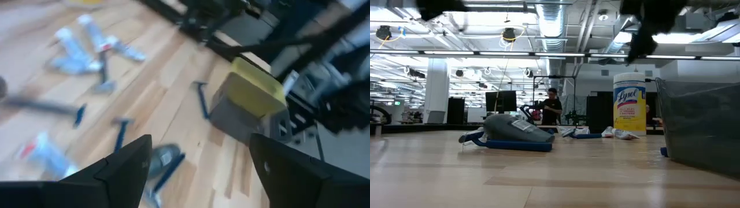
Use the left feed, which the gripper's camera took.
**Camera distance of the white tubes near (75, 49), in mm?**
396

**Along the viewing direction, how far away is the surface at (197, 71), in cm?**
56.9

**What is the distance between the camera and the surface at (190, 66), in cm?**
56.9

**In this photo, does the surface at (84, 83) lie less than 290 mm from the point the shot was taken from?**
No

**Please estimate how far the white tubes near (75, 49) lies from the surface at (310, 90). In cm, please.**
219.8

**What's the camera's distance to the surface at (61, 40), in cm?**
40.9

